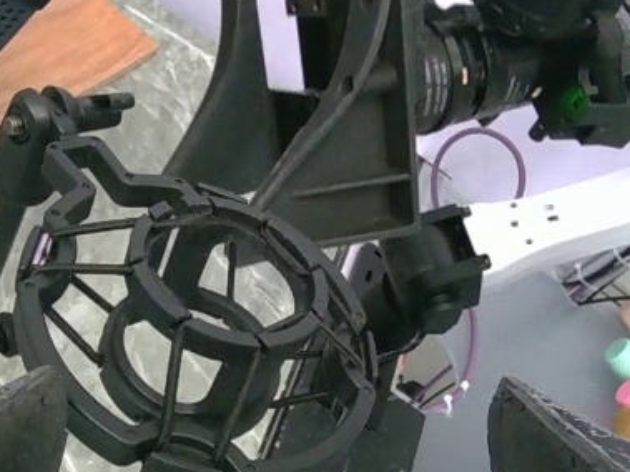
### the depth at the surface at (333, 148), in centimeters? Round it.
29 centimeters.

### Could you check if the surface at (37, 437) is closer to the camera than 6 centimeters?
No.

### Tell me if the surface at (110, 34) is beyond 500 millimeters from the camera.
Yes.

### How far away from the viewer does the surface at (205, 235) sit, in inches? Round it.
8 inches.

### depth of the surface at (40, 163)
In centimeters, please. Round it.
22 centimeters.

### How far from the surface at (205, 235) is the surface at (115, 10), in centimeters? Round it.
58 centimeters.

